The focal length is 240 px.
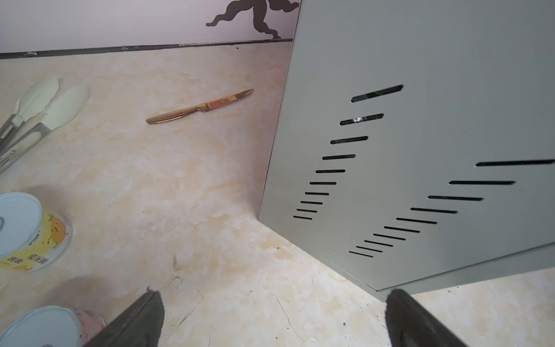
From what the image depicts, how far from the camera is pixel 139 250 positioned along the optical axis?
32.1 cm

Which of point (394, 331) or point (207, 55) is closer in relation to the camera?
point (394, 331)

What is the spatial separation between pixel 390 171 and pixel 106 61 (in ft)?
1.91

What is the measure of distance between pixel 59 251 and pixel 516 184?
1.483ft

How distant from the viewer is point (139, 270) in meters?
0.31

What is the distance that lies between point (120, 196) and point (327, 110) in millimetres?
340

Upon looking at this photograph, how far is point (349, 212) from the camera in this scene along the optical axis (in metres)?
0.23

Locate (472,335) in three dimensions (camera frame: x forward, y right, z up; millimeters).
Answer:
(333, 266, -207)

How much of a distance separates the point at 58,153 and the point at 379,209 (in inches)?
18.70

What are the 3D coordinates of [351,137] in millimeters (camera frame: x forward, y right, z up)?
(165, 51, 23)

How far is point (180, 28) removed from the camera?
55.2cm

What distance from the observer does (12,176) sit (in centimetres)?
34.3

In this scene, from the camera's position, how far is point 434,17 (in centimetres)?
10.0

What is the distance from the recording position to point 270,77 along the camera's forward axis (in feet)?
1.76

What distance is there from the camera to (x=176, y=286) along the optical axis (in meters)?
0.31

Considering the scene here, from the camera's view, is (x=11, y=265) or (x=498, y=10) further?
(x=11, y=265)

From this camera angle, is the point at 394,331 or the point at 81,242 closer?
the point at 394,331

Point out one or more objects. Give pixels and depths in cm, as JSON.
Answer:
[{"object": "pink can", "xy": [39, 343], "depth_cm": 21.6}, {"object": "yellow can", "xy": [15, 231], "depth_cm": 25.7}, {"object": "copper knife", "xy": [200, 107], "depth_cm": 45.7}]
